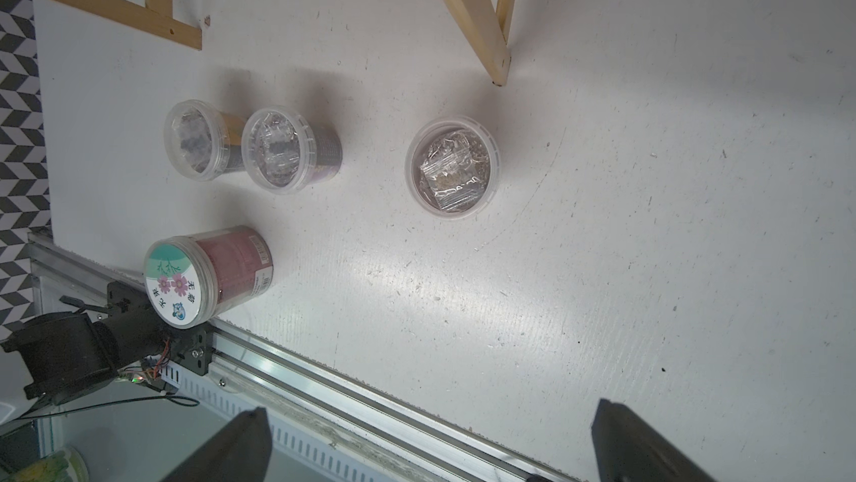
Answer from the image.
What left-right shift would put the TCP in line with the flowered lid (centimetres)?
Answer: 22.5 cm left
What's the remaining forward stroke to the flowered lid (centimetres)?
Answer: around 19.5 cm
